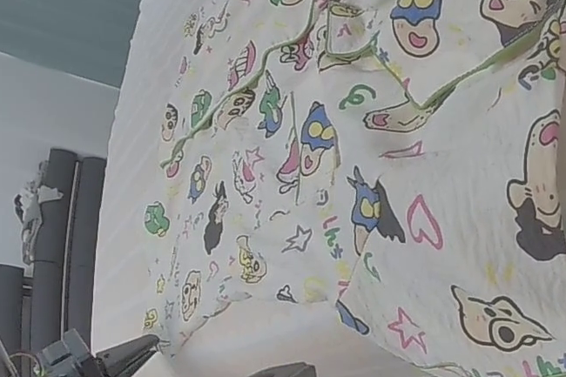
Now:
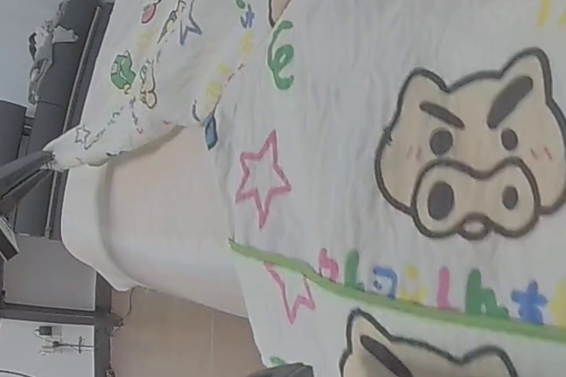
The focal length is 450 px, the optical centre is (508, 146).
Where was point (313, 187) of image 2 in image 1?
[351, 254]
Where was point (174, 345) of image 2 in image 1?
out of view
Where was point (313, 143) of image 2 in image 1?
[346, 231]
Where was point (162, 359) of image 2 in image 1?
out of view
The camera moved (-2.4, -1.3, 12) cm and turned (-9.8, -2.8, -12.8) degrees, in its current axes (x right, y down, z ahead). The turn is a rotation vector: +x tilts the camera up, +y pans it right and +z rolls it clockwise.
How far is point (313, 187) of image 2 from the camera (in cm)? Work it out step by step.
In image 1: (351, 254)
Lens distortion: too large to triangulate
Estimated depth ≈ 12.5 cm
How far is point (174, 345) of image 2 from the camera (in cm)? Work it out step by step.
In image 1: out of view, so can't triangulate
Estimated depth ≈ 118.7 cm
